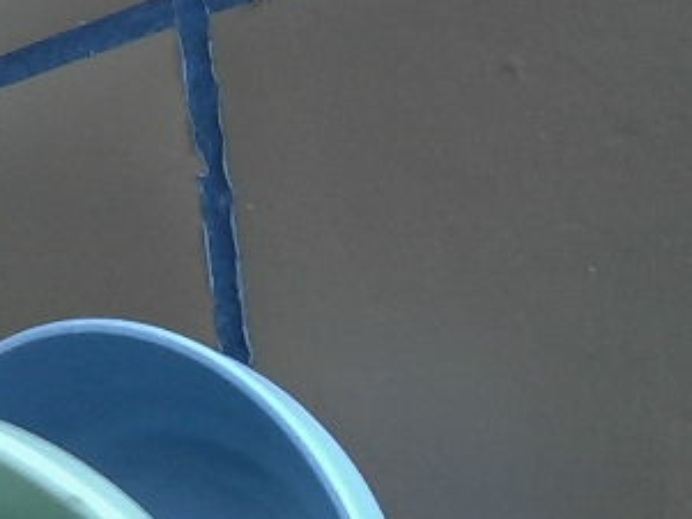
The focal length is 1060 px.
[request] How far does the camera sit from pixel 21,5? I need it in cm. Roughly is fine. Return JSON.
[reply] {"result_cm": 31}
[request] How much is the distance from pixel 109,412 to pixel 490,56? I need it in cm. Roughly is fine. Return JSON.
[reply] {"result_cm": 12}
[request] Find the depth of pixel 608,499. I need it in cm. Roughly is fine. Return JSON.
[reply] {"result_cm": 24}
[request] Which one is deeper in the image, pixel 10,99 or pixel 412,352? Return JSON.
[reply] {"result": "pixel 10,99"}
[request] Depth of pixel 490,56 from the viewer? I need it in cm. Roughly is fine. Return JSON.
[reply] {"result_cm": 25}
[request] Measure pixel 21,5 to pixel 10,99, straight line. I need it in cm. Roughly is fine. Return JSON.
[reply] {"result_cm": 3}
[request] Camera-wise, pixel 109,412 or pixel 1,37, which is closer? Return JSON.
[reply] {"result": "pixel 109,412"}
